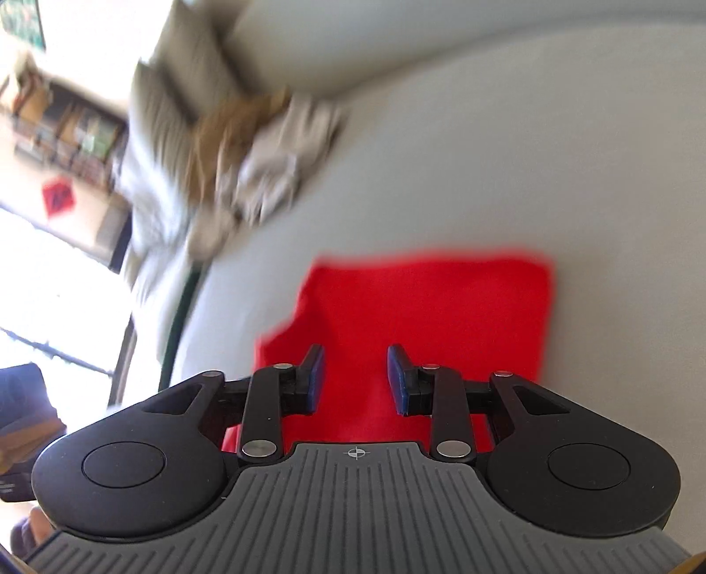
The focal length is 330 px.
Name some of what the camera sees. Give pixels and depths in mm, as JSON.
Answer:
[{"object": "red garment", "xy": [424, 318], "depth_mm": 177}]

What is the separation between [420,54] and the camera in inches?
13.56

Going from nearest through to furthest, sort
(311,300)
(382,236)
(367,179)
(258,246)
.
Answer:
(311,300) < (382,236) < (367,179) < (258,246)

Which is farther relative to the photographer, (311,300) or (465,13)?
(465,13)

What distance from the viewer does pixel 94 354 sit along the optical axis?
2.386 m

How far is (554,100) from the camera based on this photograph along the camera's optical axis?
190 mm

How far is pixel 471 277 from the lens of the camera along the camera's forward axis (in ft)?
0.594

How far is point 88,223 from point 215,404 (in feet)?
10.739

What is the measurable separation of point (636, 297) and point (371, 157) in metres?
0.267

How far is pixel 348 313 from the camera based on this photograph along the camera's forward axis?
0.201m

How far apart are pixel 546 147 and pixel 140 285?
4.231ft

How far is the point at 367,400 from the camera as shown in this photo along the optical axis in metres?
0.169

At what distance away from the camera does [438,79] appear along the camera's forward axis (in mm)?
300

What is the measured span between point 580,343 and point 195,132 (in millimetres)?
733

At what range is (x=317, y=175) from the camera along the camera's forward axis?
37.6 centimetres

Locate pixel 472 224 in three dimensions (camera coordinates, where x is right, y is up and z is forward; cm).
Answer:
(7.3, 3.7, 20.4)

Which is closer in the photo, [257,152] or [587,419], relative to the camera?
[587,419]

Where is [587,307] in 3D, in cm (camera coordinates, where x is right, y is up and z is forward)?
(11.3, -1.3, 13.5)
